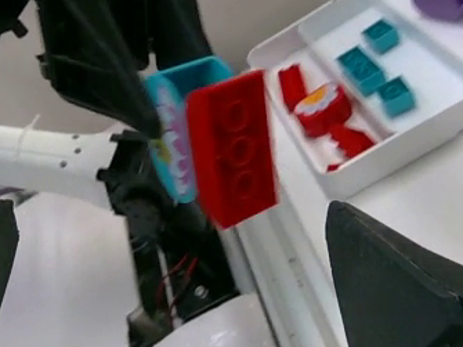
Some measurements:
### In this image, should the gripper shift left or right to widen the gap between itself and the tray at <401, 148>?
left

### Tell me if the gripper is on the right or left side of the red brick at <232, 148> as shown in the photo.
left

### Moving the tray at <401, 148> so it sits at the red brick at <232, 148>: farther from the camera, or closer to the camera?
closer

